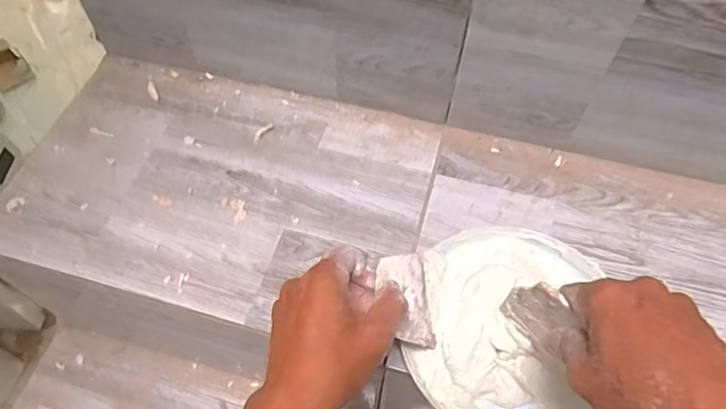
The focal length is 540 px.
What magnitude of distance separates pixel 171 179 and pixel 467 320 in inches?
12.32

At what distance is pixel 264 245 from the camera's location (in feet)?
1.595

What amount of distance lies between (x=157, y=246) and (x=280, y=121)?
0.601 feet

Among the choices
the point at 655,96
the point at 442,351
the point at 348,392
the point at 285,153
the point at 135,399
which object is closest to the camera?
the point at 348,392

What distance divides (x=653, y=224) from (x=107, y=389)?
60.9cm

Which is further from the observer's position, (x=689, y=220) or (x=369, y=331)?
(x=689, y=220)

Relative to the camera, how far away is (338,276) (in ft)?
1.116

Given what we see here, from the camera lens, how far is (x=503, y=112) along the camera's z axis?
53.8 centimetres

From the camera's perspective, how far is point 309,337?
1.057 ft

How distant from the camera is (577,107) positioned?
50.4cm

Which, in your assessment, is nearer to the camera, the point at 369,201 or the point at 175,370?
the point at 369,201

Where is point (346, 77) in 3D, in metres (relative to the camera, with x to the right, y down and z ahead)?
(-0.017, -0.130, 0.554)

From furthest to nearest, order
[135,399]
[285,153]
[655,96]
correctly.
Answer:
[135,399] > [285,153] > [655,96]

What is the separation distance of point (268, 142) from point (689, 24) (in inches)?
14.82

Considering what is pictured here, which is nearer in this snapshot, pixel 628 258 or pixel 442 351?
pixel 442 351

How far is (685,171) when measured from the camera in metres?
0.536

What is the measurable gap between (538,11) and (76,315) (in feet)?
2.000

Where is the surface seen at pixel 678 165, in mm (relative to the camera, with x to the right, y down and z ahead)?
(306, -38, 534)

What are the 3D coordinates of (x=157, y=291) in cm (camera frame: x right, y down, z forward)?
(-17.9, 7.6, 46.2)

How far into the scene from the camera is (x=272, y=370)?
0.323 m

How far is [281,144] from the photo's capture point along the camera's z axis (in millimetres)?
554

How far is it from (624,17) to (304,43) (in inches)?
11.05

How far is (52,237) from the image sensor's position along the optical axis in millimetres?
485
